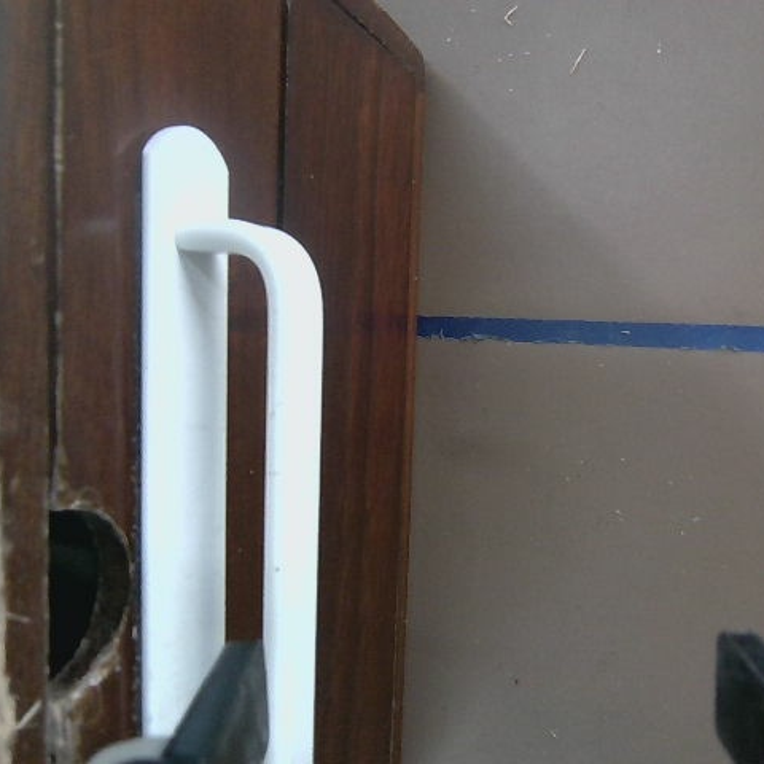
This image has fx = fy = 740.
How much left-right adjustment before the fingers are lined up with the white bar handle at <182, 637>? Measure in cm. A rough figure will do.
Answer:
7 centimetres to the left
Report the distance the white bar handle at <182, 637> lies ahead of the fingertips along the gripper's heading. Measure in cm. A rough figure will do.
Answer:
1 centimetre
